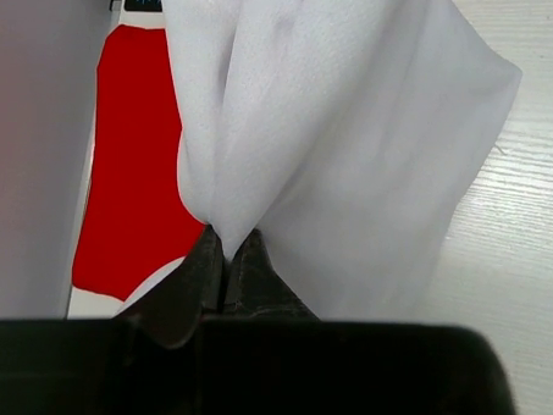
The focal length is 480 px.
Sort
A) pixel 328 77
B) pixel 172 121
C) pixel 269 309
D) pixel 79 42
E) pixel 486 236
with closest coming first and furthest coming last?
1. pixel 269 309
2. pixel 328 77
3. pixel 486 236
4. pixel 172 121
5. pixel 79 42

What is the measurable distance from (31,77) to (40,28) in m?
0.043

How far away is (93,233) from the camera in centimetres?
41.3

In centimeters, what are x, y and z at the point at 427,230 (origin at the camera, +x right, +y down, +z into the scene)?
(9.7, 1.4, 31.3)

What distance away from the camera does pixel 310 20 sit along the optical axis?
0.395 feet

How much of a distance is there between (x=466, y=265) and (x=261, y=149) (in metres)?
0.261

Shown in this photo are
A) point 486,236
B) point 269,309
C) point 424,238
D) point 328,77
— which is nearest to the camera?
point 269,309

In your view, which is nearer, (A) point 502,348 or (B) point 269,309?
(B) point 269,309

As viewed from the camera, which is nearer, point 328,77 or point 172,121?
point 328,77

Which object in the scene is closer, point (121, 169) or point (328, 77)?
point (328, 77)

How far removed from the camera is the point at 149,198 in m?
0.395

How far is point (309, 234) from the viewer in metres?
0.185

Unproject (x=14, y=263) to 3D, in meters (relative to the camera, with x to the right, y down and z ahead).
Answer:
(-0.236, 0.050, 0.420)

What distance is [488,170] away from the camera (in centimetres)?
33.4

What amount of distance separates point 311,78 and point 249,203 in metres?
0.035

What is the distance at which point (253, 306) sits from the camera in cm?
8.5

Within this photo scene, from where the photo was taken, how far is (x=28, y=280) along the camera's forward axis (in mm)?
438

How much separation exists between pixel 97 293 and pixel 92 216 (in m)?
0.070

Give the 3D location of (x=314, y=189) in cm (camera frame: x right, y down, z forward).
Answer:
(1.4, -0.7, 17.7)

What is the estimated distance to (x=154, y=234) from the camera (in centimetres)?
39.2

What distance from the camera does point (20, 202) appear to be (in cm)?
41.2

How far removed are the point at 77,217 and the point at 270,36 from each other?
0.376 m
